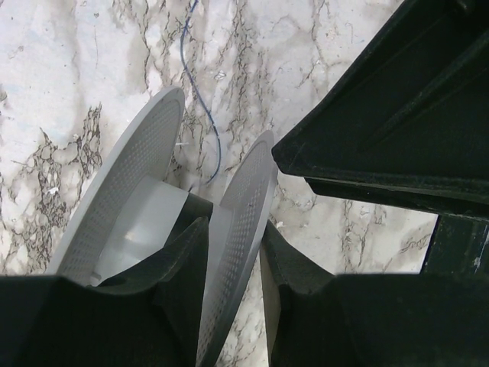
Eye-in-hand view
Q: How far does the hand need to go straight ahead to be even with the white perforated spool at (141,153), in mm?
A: Something like 33 millimetres.
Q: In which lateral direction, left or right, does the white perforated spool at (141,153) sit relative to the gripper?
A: The answer is left.
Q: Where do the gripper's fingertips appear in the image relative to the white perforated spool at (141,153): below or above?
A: In the image, the gripper's fingertips are below the white perforated spool at (141,153).
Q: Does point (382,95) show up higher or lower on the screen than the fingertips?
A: In the camera image, point (382,95) appears higher than the fingertips.
